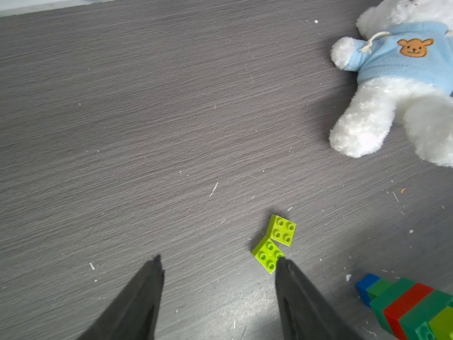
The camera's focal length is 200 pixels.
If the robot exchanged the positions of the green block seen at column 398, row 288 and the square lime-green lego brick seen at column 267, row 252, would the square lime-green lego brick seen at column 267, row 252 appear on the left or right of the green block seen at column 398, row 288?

Right.

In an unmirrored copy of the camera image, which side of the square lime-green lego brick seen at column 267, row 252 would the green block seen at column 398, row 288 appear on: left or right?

Right.

